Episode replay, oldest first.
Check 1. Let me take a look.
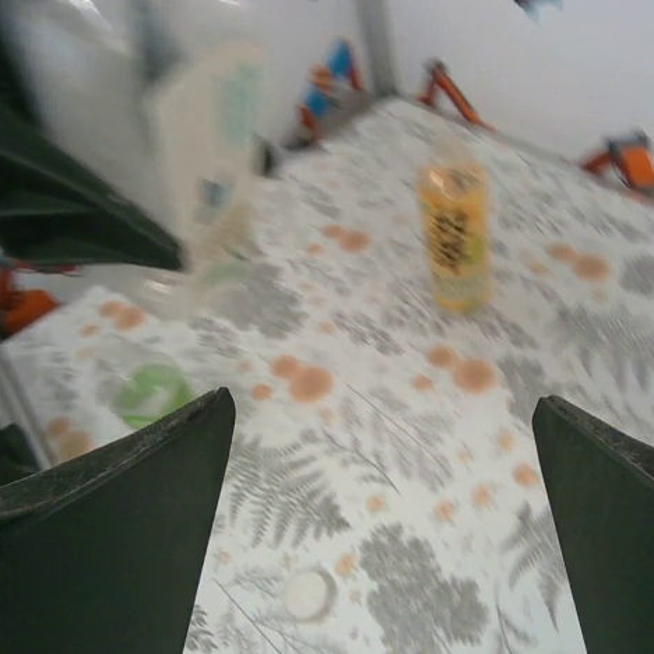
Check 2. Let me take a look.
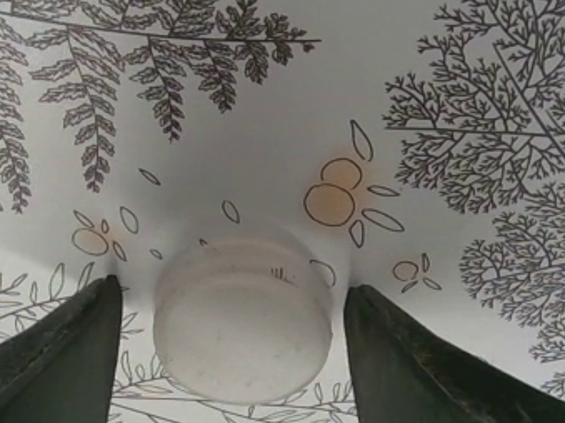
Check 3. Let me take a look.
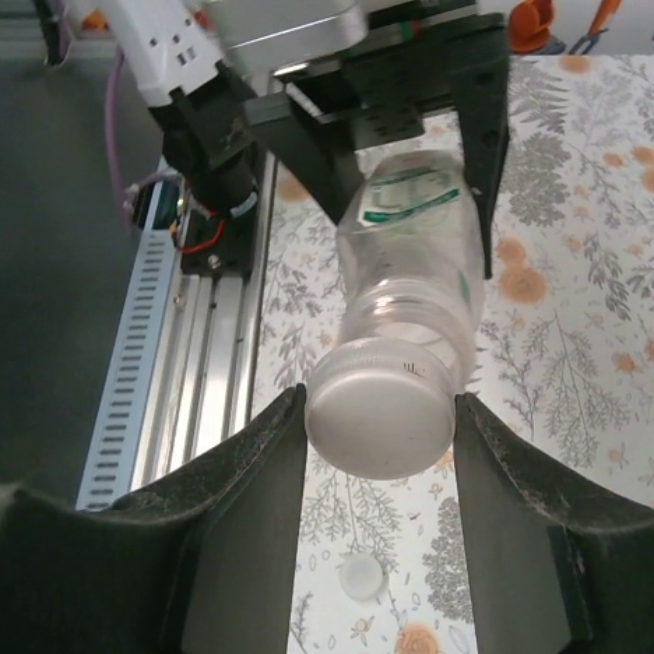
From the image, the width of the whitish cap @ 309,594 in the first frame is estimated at 4 cm.
